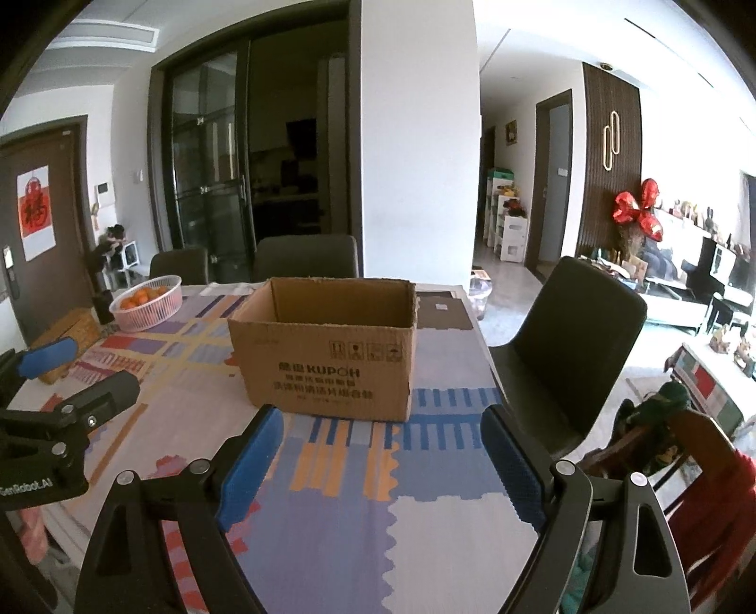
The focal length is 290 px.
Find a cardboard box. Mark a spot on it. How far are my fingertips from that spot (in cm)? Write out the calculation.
Where the fingertips would meet: pixel (384, 405), depth ≈ 12.9 cm
Cardboard box: pixel (316, 346), depth ≈ 32.3 cm
Ahead = object depth - fingertip depth = 32.3 - 12.9 = 19.4 cm
Right of the fingertips ≈ -7.6 cm
Down from the fingertips ≈ -1.3 cm
Distance = √(ahead² + right² + down²) = √(19.4² + (-7.6)² + (-1.3)²) = 20.9 cm
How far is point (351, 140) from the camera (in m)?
1.239
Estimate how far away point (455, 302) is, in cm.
70.7
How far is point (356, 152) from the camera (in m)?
1.270
